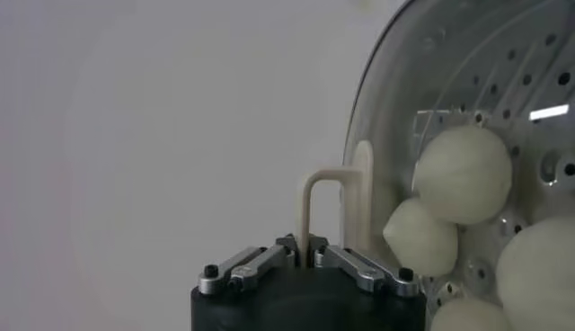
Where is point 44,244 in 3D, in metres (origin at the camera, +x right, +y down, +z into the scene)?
(-0.426, 0.135, 0.510)

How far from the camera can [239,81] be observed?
0.516 meters

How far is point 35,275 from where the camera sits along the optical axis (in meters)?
0.509

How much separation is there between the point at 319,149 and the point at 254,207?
15.3 cm

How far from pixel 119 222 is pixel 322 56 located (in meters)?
0.460

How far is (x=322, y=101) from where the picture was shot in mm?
525

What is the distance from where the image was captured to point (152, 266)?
515 millimetres

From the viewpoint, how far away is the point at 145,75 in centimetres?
50.5

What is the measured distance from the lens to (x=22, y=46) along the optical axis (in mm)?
493

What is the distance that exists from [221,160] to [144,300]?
28.0 centimetres

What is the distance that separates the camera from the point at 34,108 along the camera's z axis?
19.64 inches

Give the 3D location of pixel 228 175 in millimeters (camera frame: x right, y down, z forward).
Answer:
(-106, 16, 521)

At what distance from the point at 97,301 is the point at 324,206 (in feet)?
1.419

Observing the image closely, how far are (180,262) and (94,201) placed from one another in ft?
0.595

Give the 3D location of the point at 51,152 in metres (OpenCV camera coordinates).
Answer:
(-0.409, -0.024, 0.504)

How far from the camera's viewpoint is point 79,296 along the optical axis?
511 millimetres

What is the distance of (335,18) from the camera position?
52.6 centimetres

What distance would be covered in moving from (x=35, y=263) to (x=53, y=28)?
1.323ft
